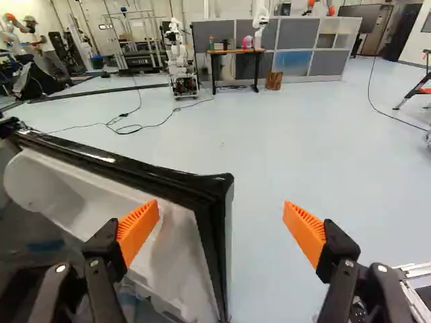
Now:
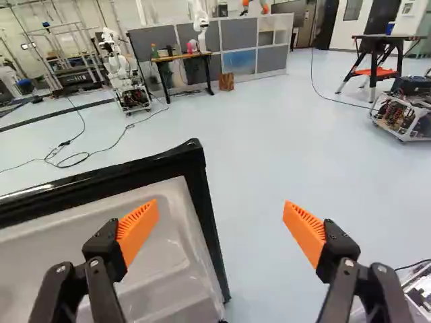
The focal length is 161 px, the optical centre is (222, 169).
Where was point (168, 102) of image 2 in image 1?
[214, 93]
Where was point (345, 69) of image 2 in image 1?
[410, 85]
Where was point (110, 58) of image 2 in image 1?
[172, 47]
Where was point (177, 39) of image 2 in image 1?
[234, 34]
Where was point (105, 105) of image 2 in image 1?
[160, 88]
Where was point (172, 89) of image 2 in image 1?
[219, 82]
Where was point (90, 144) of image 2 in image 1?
[143, 119]
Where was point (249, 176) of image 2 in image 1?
[276, 173]
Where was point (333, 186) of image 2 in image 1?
[362, 200]
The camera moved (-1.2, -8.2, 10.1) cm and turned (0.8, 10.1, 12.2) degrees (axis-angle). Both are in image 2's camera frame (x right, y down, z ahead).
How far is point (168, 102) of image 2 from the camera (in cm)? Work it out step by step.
In image 1: (214, 93)
Lens distortion: small
With the camera's turn undone = (214, 93) rotated by (-0.8, -10.1, -12.2) degrees = (169, 100)
Disparity in y = 100 - 102 = -2 px, too small to triangulate
Estimated depth ≈ 318.7 cm
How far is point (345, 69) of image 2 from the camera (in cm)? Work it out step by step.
In image 1: (410, 85)
Lens distortion: too large to triangulate
Estimated depth ≈ 405.9 cm
